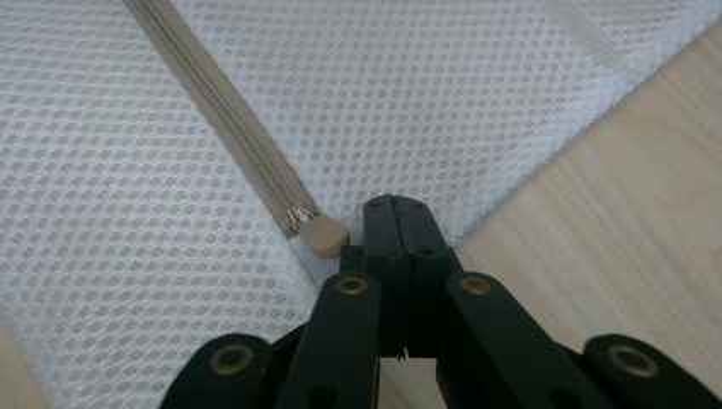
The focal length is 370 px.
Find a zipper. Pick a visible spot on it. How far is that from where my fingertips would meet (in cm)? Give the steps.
Where the fingertips would meet: at (389, 225), depth ≈ 11.2 cm
Zipper: at (259, 159), depth ≈ 11.5 cm
Forward = object depth − fingertip depth = 11.5 − 11.2 = 0.3 cm
Right of the fingertips ≈ -4.0 cm
Down from the fingertips ≈ -2.0 cm
Straight-line distance = √(forward² + right² + down²) = √(0.3² + (-4.0)² + (-2.0)²) = 4.5 cm
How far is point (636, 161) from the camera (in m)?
0.12
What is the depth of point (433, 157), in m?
0.12
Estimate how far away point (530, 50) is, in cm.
12.6
